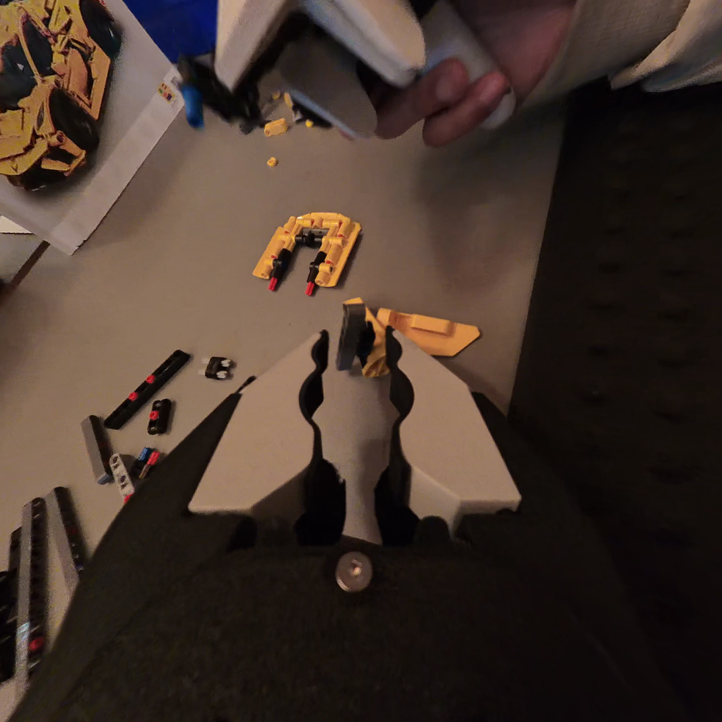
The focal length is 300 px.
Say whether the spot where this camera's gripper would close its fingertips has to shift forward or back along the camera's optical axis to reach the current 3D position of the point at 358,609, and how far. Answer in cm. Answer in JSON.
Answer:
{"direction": "back", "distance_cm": 10.7}

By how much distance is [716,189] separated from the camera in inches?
5.44

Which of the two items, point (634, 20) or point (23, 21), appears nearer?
point (634, 20)

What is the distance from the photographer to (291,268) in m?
0.225

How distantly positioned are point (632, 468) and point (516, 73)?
0.197 metres

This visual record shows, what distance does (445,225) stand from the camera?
0.200 meters

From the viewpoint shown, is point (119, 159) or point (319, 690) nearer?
point (319, 690)

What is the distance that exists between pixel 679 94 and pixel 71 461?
1.425 feet

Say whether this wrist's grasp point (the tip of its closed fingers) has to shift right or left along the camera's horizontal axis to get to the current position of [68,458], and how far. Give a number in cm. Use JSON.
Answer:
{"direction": "left", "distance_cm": 20.9}

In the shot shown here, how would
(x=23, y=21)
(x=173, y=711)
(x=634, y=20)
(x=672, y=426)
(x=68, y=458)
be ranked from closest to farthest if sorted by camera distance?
1. (x=173, y=711)
2. (x=672, y=426)
3. (x=634, y=20)
4. (x=68, y=458)
5. (x=23, y=21)

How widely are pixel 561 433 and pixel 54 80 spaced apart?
50.6 cm

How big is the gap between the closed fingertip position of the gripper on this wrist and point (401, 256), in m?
0.077

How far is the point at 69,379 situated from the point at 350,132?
0.934 feet

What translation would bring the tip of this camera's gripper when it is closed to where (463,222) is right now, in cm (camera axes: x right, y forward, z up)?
(6.7, 4.4, 7.6)

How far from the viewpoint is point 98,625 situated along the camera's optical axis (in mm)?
47

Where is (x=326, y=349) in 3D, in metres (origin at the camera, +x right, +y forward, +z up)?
(-0.015, 0.134, 0.005)

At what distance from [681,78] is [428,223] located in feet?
0.453

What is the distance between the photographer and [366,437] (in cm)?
16.2

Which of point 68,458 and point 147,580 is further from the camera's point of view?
point 68,458

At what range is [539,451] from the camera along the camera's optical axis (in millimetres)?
122

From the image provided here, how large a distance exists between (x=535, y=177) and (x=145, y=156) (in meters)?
0.426

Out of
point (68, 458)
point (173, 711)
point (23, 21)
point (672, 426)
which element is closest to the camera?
point (173, 711)

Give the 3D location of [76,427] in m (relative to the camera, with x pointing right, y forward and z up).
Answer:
(-0.211, 0.225, -0.050)

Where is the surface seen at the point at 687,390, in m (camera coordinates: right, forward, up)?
(0.122, 0.113, -0.011)

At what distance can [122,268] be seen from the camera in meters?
0.289

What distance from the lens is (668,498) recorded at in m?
0.103

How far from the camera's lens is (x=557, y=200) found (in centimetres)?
17.2
